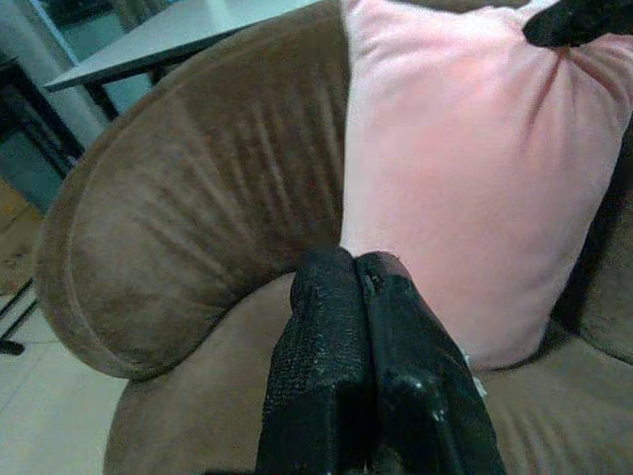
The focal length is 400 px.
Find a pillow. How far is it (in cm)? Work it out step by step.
Pixel: (485, 136)
Endpoints: (345, 184), (608, 185)
Apparent size = √((608 - 345)² + (185 - 184)²) = 263 px
Actual size ≈ 22.7 cm
Depth = focal length × actual size / apparent size = 400 × 22.7 / 263 = 34.5 cm
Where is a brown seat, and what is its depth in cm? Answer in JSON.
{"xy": [179, 228], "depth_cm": 58.9}
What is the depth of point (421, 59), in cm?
34.1
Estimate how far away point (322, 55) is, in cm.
55.2
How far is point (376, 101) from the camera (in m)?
0.366
